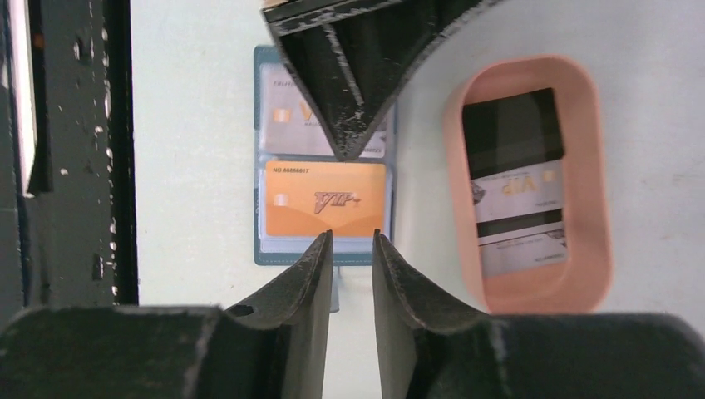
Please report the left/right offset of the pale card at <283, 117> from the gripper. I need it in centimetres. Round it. 5 centimetres left
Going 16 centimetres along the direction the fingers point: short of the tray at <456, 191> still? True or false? false
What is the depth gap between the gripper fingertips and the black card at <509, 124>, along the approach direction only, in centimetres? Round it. roughly 13 centimetres
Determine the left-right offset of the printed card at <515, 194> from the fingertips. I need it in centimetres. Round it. 13 centimetres right
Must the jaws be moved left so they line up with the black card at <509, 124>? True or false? false
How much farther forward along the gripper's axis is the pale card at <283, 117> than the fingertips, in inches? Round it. roughly 5 inches
